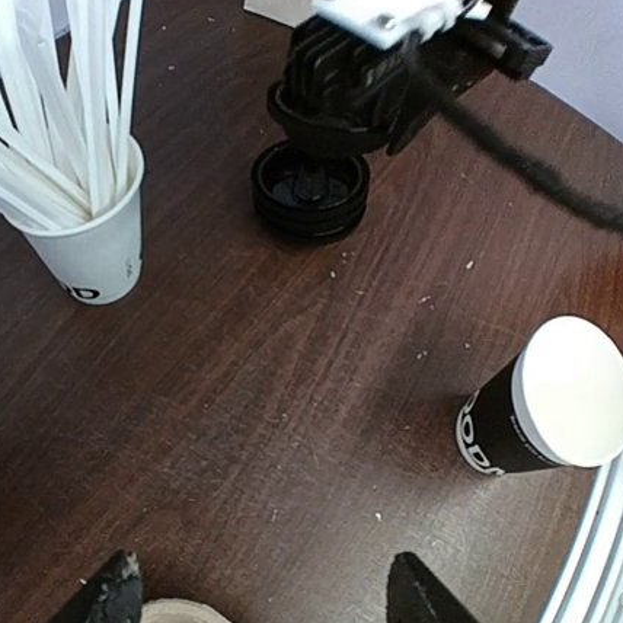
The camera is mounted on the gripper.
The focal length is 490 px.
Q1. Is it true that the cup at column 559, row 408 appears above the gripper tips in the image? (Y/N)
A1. Y.

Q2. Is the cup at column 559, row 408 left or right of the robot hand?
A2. Right.

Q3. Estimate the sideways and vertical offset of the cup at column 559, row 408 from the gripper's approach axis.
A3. Right: 15.8 cm / down: 4.7 cm.

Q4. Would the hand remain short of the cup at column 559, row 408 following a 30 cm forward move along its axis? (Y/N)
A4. N.

